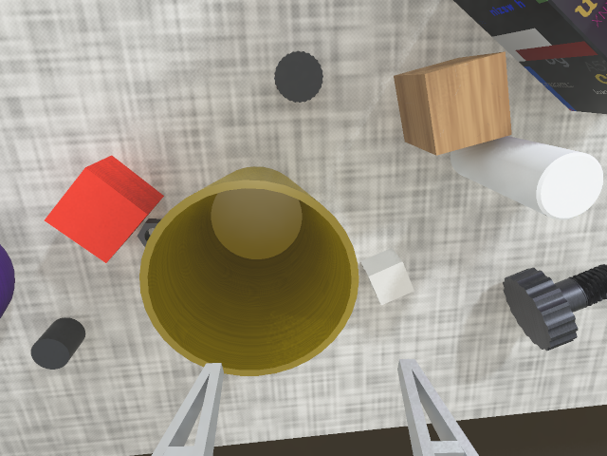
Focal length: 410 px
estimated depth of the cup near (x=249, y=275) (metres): 0.23
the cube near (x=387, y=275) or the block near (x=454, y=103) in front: block
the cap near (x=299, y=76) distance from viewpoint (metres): 0.20
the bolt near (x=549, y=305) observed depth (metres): 0.23
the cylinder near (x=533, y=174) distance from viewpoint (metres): 0.17
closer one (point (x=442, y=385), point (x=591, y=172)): point (x=591, y=172)
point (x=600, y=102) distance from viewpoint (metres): 0.20
